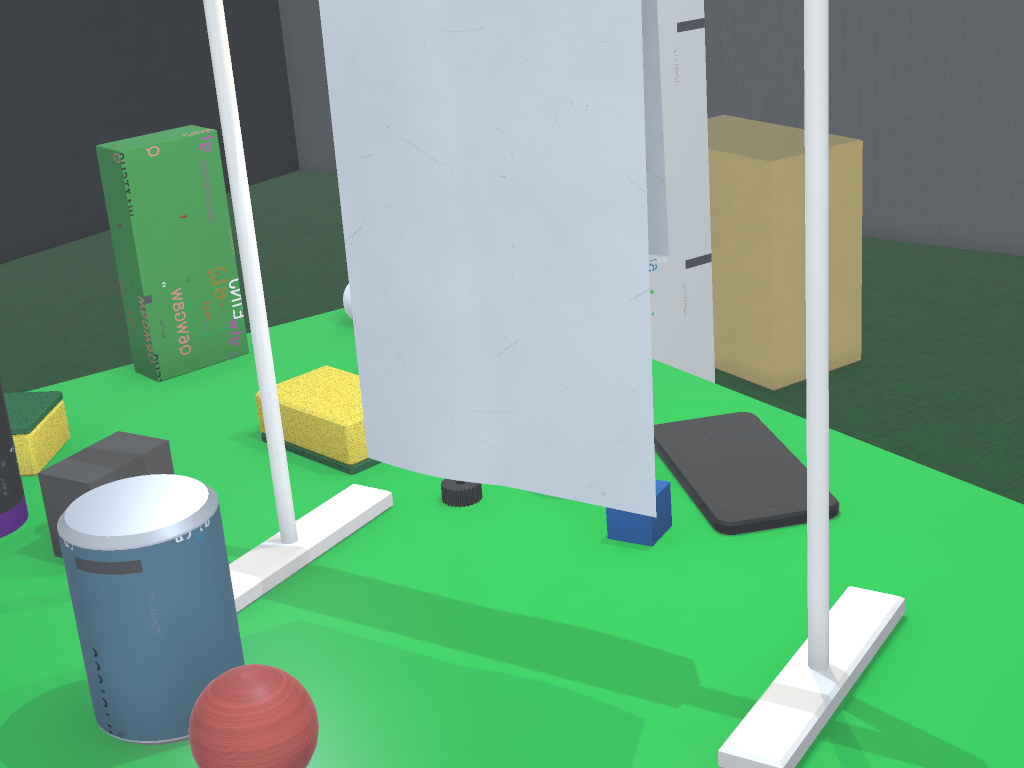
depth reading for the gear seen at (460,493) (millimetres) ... 935
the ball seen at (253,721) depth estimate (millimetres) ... 648
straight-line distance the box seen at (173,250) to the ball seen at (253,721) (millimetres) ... 594
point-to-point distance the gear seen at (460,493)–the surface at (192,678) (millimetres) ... 263
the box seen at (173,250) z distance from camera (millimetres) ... 1169
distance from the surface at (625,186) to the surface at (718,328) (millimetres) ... 2695
